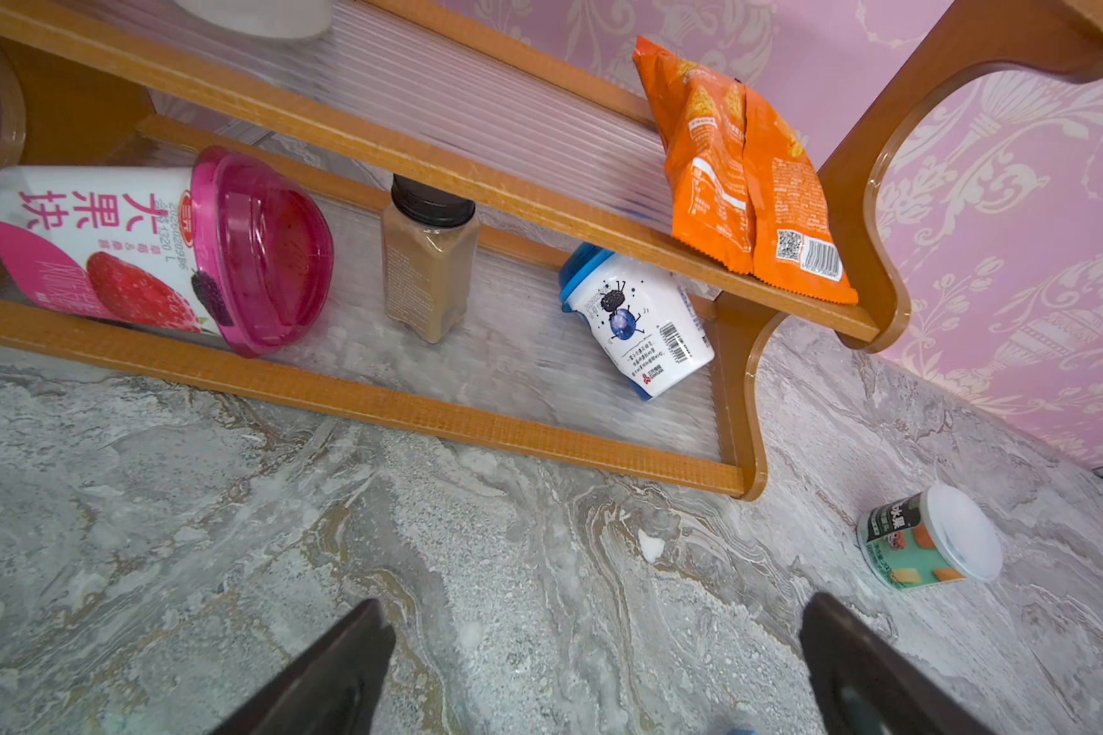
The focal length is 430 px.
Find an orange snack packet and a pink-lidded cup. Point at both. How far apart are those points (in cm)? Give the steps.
Orange snack packet: pixel (697, 101), depth ≈ 21.5 cm
Pink-lidded cup: pixel (198, 249), depth ≈ 19.7 cm
Offset in the image plane ≈ 24.6 cm
Depth offset = 21.5 − 19.7 = 1.8 cm
Distance = √(offset in the image plane² + depth offset²) = √(24.6² + 1.8²) = 24.7 cm
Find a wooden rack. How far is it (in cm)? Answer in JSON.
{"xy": [1069, 33], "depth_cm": 18.2}
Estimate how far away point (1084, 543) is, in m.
0.518
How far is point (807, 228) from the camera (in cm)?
23.8
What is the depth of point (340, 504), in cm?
23.6
